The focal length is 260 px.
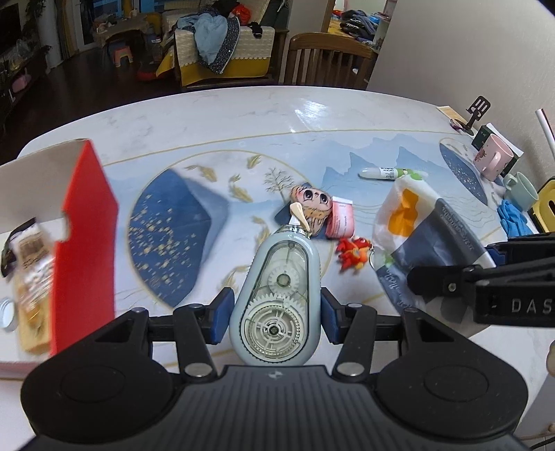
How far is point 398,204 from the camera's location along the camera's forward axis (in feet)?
0.570

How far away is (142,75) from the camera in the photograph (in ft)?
5.971

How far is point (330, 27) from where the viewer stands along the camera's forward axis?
268.5 cm

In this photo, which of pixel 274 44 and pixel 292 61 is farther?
pixel 274 44

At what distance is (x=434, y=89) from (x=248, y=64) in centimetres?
132.9

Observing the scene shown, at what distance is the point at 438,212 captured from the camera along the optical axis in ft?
0.479

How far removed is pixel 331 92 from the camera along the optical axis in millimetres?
540

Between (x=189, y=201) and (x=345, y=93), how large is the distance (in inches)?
18.61

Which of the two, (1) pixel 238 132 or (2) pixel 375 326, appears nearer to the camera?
(2) pixel 375 326

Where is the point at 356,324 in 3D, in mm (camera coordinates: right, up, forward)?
(30, -34, 87)

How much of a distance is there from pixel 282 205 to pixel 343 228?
0.081 m

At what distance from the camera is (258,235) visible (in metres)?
0.292

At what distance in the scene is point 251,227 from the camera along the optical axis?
11.69 inches

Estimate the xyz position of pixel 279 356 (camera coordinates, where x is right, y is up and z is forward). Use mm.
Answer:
(2, -62, 119)

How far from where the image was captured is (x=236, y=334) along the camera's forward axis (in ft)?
0.406

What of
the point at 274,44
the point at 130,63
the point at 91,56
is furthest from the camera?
the point at 91,56

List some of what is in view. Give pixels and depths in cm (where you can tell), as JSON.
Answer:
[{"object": "correction tape dispenser", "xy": [278, 302], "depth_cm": 12.9}, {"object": "desk", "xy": [215, 115], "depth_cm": 41.9}, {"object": "snack packet", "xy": [31, 264]}, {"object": "red box", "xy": [85, 243], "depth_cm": 17.9}, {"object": "pink sachet", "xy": [342, 222], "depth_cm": 28.8}, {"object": "red toy keychain", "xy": [352, 253], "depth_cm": 27.6}]

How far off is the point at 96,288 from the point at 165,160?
217mm
